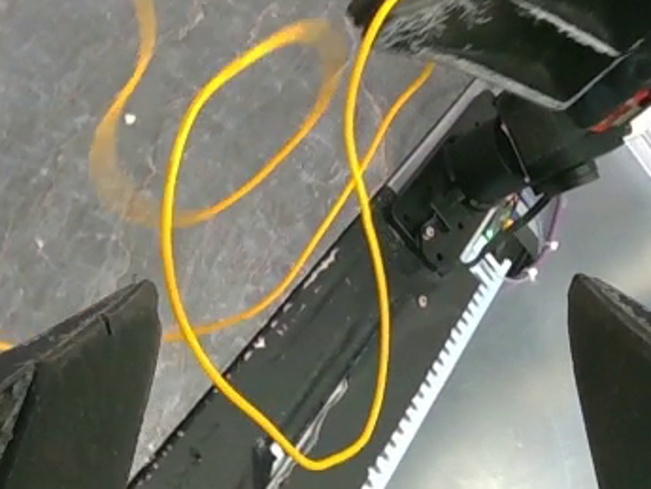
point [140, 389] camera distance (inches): 5.5
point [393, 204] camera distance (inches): 21.9
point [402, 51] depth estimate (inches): 7.2
